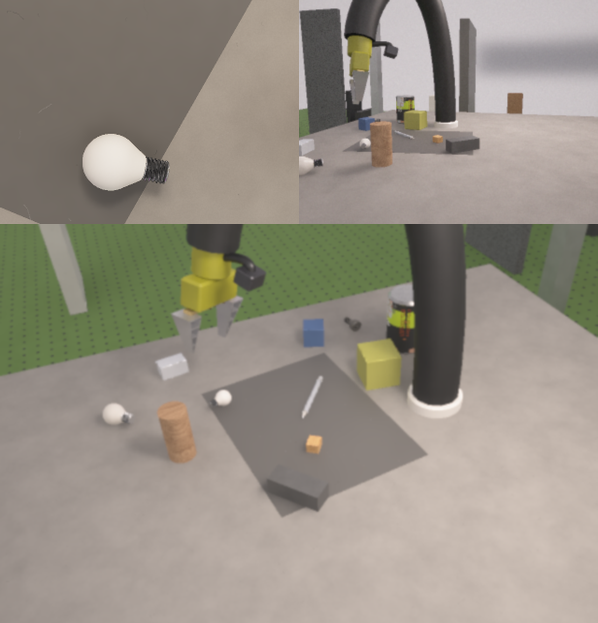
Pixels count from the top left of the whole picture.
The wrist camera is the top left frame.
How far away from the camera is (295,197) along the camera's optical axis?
268 millimetres

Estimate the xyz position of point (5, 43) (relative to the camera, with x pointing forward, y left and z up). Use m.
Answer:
(0.229, 0.065, 0.031)

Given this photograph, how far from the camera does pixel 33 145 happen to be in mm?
240

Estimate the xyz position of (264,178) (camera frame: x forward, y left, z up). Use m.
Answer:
(0.263, -0.062, -0.036)

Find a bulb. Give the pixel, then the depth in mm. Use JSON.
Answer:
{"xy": [120, 164], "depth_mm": 222}

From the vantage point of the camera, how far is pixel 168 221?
260mm

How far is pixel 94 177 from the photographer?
22.4 cm

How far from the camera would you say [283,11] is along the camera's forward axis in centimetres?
24.4

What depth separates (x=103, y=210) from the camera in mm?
253

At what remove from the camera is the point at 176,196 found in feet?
0.845

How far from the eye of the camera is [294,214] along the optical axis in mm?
270
